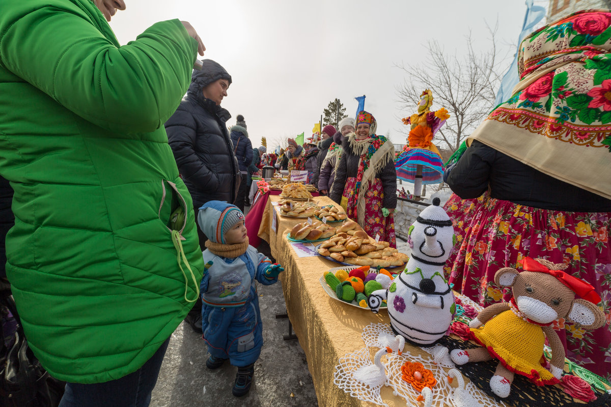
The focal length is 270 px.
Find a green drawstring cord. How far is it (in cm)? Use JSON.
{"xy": [186, 263], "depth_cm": 67.1}
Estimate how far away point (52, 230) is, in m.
0.51
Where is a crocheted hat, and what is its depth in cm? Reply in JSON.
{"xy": [218, 219], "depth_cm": 106.1}
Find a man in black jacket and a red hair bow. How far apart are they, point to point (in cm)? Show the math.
Man in black jacket: at (204, 147), depth ~ 151.3 cm
Red hair bow: at (564, 280), depth ~ 50.7 cm
Difference across the image ~ 114.6 cm
Depth difference = 151.3 - 50.7 = 100.6 cm
Straight-line distance = sqrt(difference across the image**2 + depth difference**2) = sqrt(114.6**2 + 100.6**2) = 152.5 cm
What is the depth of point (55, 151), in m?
0.51
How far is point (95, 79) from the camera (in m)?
0.48
